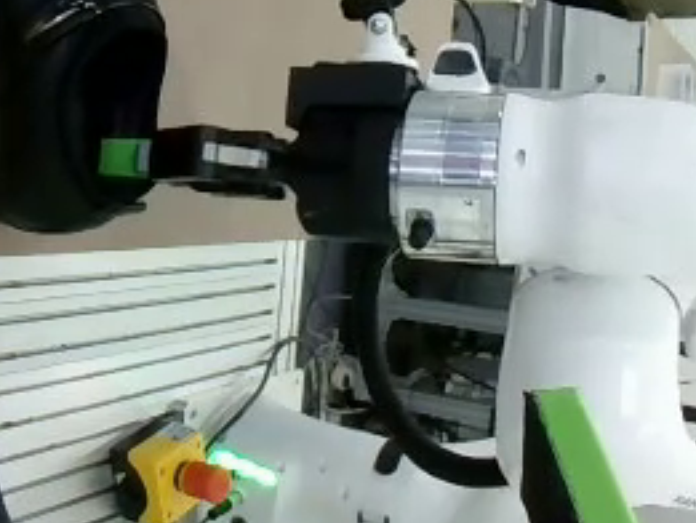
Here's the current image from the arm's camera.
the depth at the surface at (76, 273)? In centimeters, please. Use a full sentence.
Looking through the camera, the surface at (76, 273) is about 82.0 centimeters away.
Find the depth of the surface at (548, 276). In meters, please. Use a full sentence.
The surface at (548, 276) has a depth from the camera of 0.495 meters.
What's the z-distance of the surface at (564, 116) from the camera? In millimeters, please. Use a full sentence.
From where the picture was taken, the surface at (564, 116) is about 468 millimeters away.
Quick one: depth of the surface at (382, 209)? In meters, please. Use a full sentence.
In camera coordinates, the surface at (382, 209) has a depth of 0.486 meters.
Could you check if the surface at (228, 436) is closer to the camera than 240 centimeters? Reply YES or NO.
YES.
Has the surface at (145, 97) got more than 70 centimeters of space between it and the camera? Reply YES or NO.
NO.
